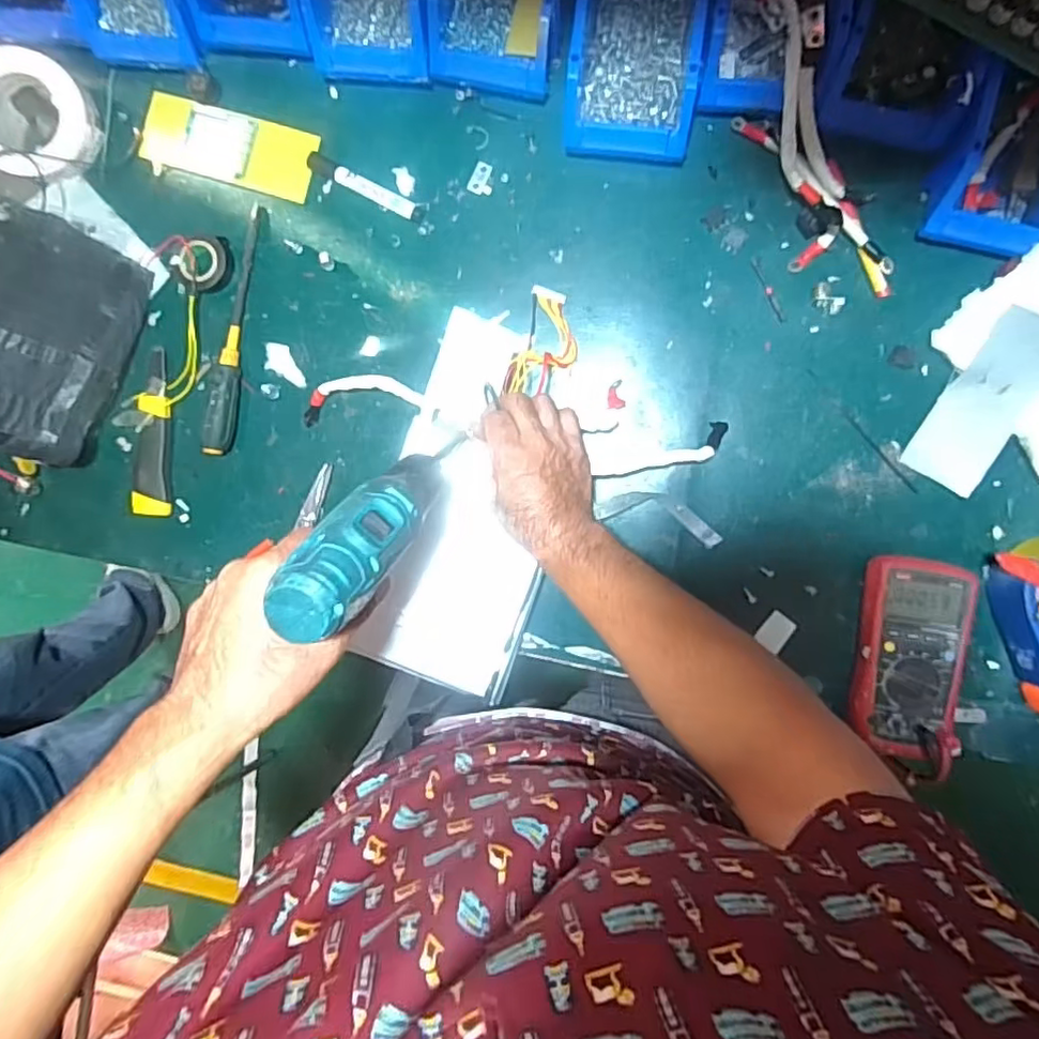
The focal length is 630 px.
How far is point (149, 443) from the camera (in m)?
0.668
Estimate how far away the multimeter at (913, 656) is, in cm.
58.3
